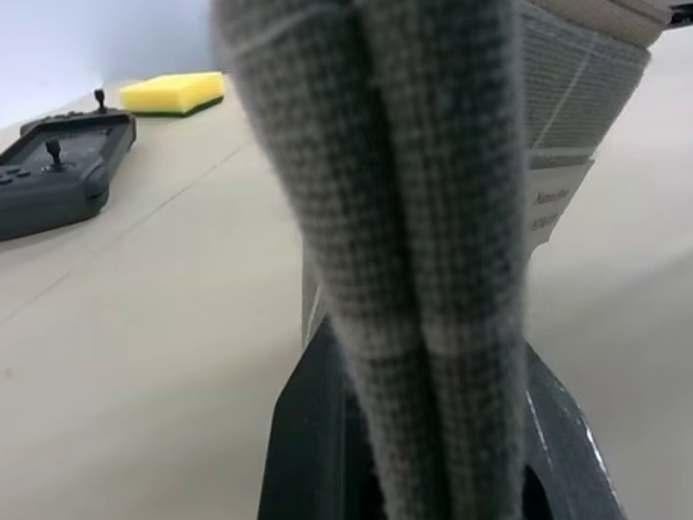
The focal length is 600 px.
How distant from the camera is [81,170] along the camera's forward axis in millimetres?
394

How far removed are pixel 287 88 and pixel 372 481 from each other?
0.041 m

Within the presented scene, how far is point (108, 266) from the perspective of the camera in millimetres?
345

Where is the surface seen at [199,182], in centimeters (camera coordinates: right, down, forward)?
(-11.0, -5.8, 44.8)

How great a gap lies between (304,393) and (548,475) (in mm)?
28

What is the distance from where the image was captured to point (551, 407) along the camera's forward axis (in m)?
0.069

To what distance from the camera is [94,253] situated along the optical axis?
1.197 feet

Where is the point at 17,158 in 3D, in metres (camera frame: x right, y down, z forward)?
(-0.247, -0.077, 0.449)

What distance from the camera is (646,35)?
0.124 meters

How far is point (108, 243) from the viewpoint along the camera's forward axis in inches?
14.82

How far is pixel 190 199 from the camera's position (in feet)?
1.385

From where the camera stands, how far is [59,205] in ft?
1.270

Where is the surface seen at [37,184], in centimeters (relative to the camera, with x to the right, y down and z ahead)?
(-19.8, -4.9, 38.3)

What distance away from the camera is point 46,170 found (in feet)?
1.285
